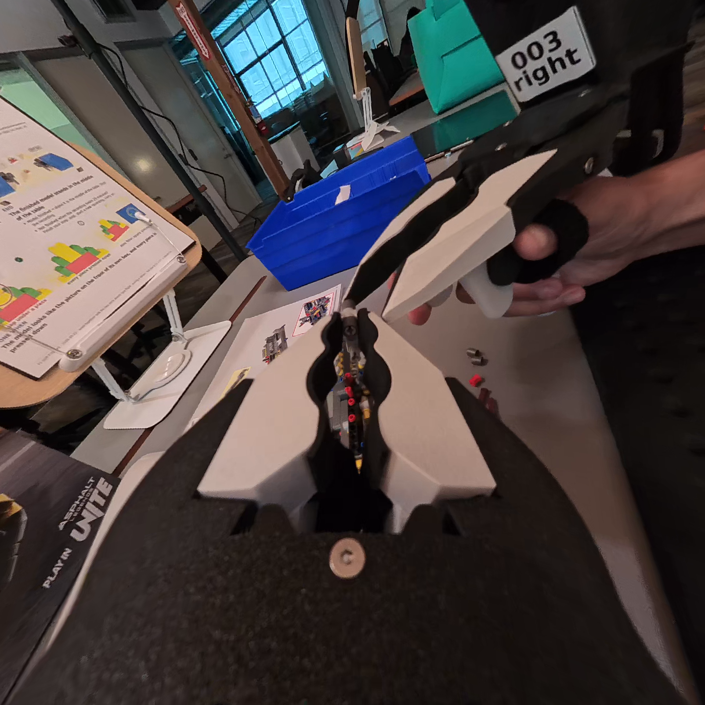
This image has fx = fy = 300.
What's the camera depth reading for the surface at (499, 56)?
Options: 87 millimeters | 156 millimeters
156 millimeters
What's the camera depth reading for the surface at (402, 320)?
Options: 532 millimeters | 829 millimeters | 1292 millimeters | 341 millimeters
341 millimeters
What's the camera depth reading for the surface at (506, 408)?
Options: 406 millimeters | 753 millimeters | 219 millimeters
219 millimeters
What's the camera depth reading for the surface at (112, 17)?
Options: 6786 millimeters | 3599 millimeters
3599 millimeters
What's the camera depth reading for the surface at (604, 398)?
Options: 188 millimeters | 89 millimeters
188 millimeters
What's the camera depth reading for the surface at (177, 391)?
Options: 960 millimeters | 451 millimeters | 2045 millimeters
451 millimeters
